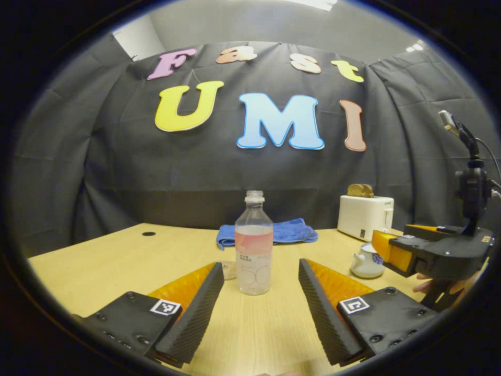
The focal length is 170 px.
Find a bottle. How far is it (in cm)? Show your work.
Location: (252, 223)
Edges: (235, 242), (272, 242)
Span in the image = 272 - 235 = 37 px
Real span ≈ 6.0 cm
Depth = focal length * real span / span in the image = 170 * 6.0 / 37 = 27.6 cm
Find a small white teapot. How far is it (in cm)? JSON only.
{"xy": [368, 261], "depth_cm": 26.0}
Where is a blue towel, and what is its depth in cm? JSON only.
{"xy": [291, 231], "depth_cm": 60.8}
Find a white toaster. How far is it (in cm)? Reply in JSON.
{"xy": [366, 213], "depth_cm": 50.4}
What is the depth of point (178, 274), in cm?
31.8
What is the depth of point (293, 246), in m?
0.531
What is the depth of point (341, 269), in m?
0.338
